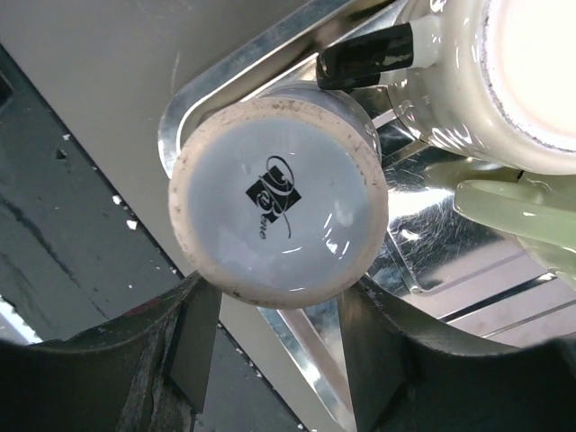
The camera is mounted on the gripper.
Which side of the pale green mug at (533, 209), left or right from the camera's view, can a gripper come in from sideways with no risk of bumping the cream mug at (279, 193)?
right
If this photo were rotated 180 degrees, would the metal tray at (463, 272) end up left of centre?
yes
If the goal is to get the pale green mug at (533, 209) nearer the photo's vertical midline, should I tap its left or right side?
right
